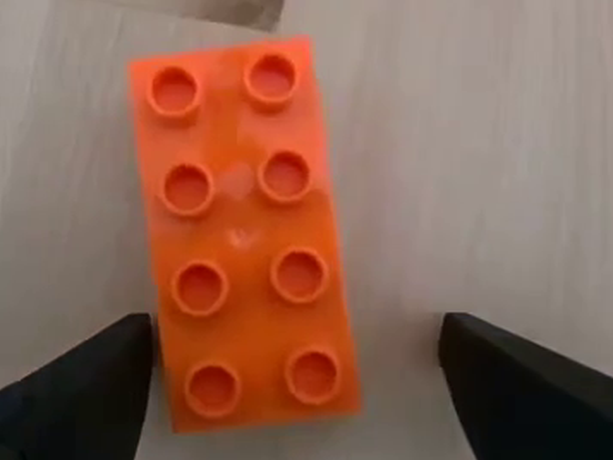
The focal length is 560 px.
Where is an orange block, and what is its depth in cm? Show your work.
Location: (258, 347)
Edge pixels: (216, 50), (268, 422)
Size in the image = √((268 − 216)² + (422 − 50)²) = 376 px
Real size ≈ 6.5 cm
Depth = focal length × real size / size in the image = 560 × 6.5 / 376 = 9.7 cm
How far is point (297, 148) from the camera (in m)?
0.095
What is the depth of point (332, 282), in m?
0.095
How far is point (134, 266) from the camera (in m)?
0.119
